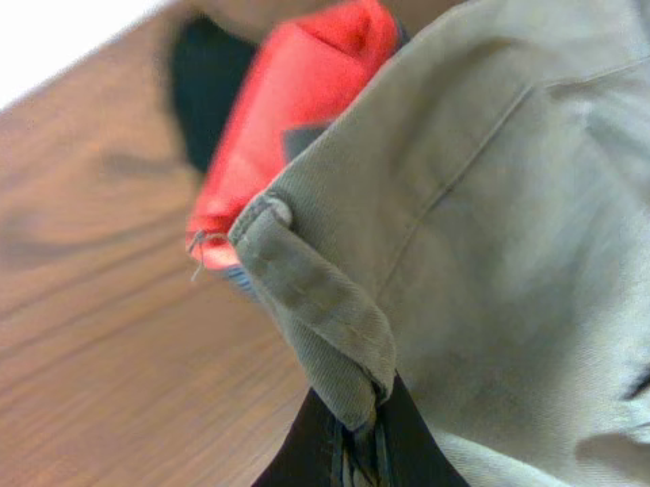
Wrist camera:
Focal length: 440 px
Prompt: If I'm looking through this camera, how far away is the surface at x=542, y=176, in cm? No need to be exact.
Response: 20 centimeters.

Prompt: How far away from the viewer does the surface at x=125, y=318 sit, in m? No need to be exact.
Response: 0.24 meters.

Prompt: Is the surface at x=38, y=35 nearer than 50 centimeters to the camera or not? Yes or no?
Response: Yes.

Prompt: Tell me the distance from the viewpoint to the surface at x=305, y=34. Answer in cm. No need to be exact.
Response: 19 centimeters.

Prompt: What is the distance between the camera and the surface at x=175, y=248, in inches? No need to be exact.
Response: 10 inches.

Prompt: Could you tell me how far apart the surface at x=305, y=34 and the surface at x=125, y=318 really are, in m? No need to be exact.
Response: 0.17 meters.

